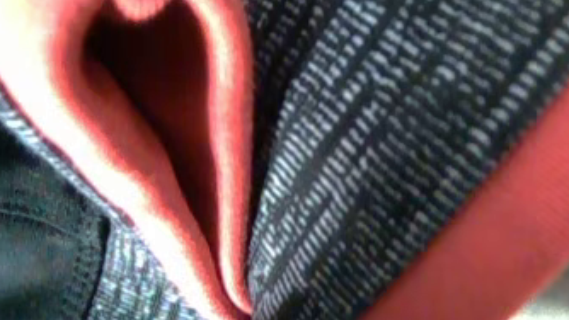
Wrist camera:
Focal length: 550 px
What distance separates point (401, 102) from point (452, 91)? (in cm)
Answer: 0.6 centimeters.
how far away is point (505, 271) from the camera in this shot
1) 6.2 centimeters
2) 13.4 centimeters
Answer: 1) 6.2 centimeters
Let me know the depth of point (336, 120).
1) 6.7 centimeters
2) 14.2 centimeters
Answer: 1) 6.7 centimeters
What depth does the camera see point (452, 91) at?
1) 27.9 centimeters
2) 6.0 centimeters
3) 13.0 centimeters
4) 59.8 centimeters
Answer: 2) 6.0 centimeters
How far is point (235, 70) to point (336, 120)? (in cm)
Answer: 1.4 centimeters.
